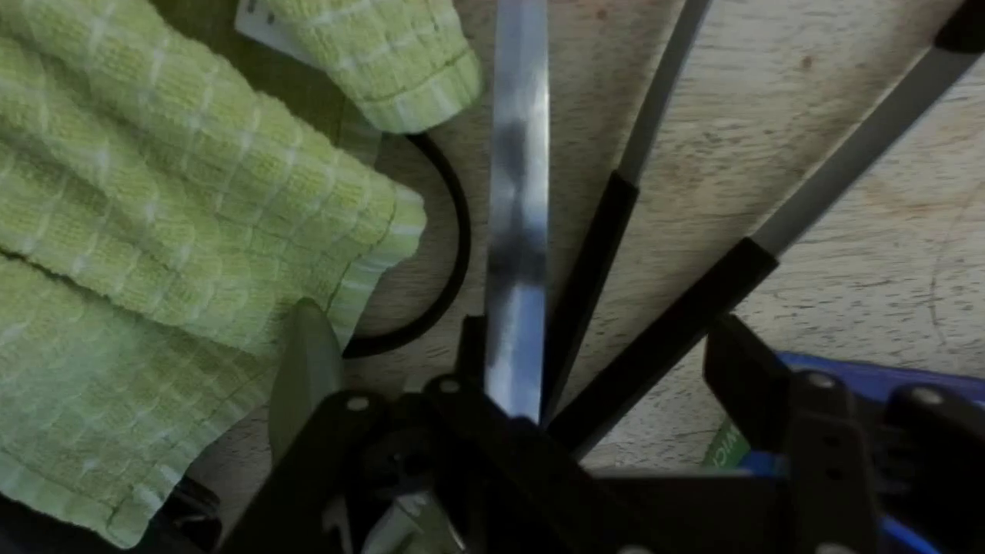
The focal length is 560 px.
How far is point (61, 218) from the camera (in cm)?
12.8
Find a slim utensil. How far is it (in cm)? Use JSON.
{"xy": [618, 200], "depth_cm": 17.6}
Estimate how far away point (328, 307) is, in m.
0.178
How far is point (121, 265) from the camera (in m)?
0.138
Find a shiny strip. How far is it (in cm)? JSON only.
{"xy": [517, 192], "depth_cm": 14.9}
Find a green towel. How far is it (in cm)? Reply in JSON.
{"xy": [231, 200], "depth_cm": 14.1}
